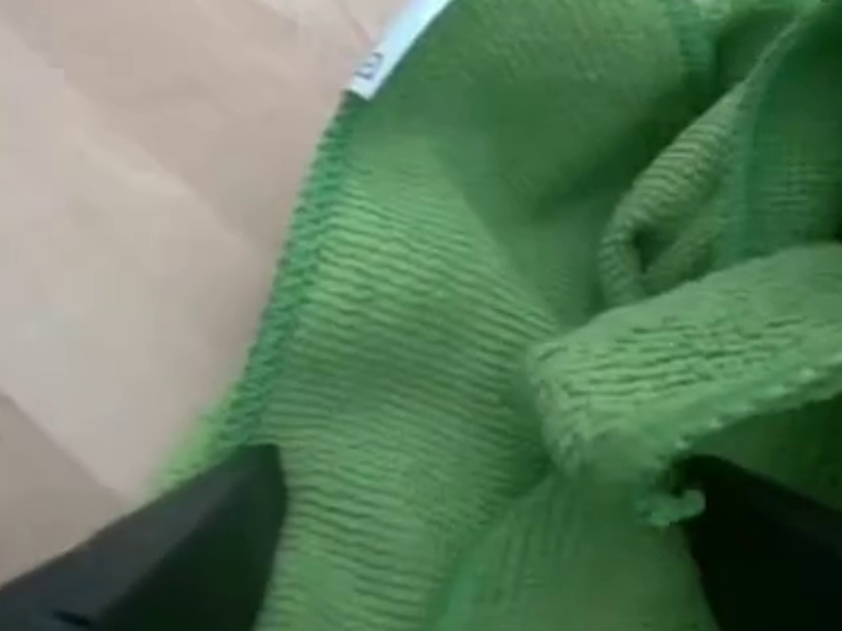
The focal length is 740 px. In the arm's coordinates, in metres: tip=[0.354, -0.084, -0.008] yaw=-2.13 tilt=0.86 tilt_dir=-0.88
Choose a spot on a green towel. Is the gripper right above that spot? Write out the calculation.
Green towel: at (729, 223)
Going straight down, the gripper lands at: (490, 477)
Error right in the picture ≈ 0.027 m
Error up in the picture ≈ 0.034 m
Picture right, in the arm's axes = (cos(yaw), sin(yaw)) = (cos(-2.13), sin(-2.13)) = (-0.531, -0.848)
Picture up, in the arm's axes = (-sin(yaw), cos(yaw)) = (0.848, -0.531)
Move = error right × picture right + error up × picture up = 0.027 × (-0.531, -0.848) + 0.034 × (0.848, -0.531) = (0.014, -0.041) m
Goal = tip + move = (0.354, -0.084) + (0.014, -0.041) = (0.368, -0.125) m
Distance to move = √(0.014² + (-0.041)²) = 0.043 m
Lined up (within 0.02 m)? 0.043 ≥ 0.02, so no
